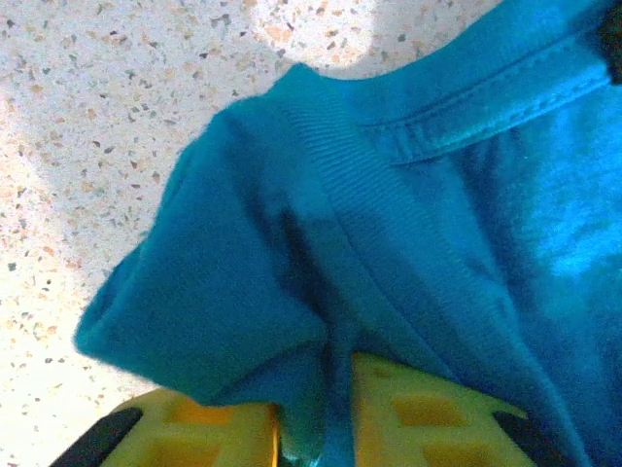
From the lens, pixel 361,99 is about 9.6 cm away.
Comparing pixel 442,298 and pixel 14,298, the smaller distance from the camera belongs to pixel 442,298.
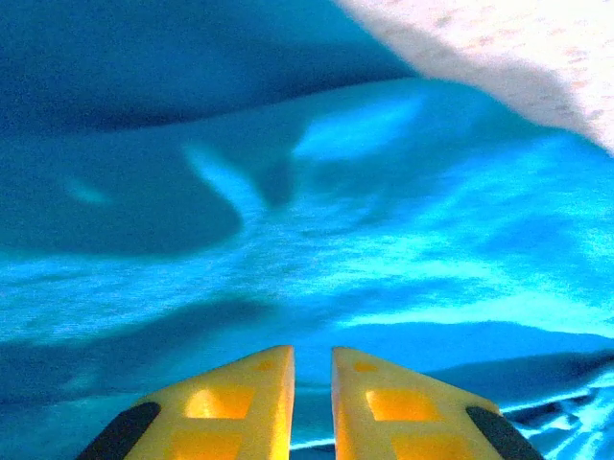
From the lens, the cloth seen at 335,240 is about 9.0 cm away.
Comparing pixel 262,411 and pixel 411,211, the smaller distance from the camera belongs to pixel 262,411.
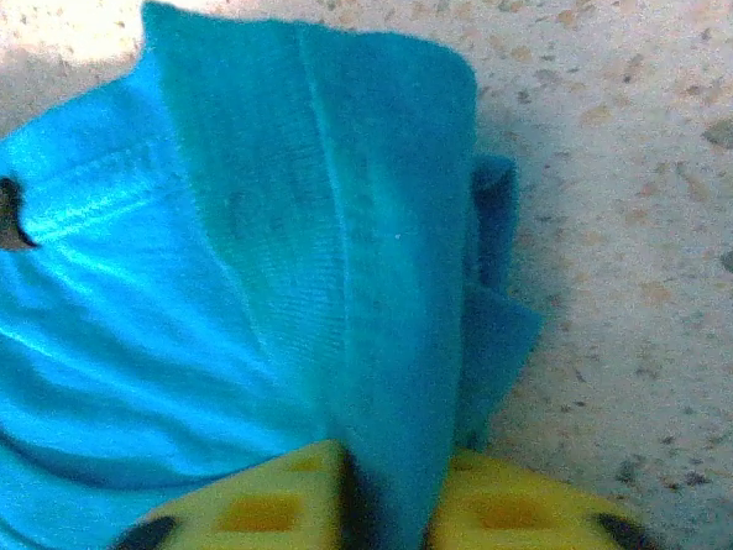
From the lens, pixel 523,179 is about 8.0 cm away.
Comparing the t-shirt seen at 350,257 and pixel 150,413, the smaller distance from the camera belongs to the t-shirt seen at 350,257.
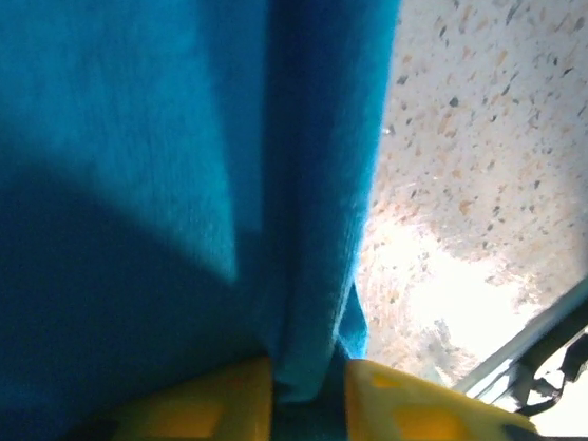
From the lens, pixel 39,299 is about 5.9 cm away.
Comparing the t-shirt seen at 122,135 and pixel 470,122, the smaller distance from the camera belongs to the t-shirt seen at 122,135.
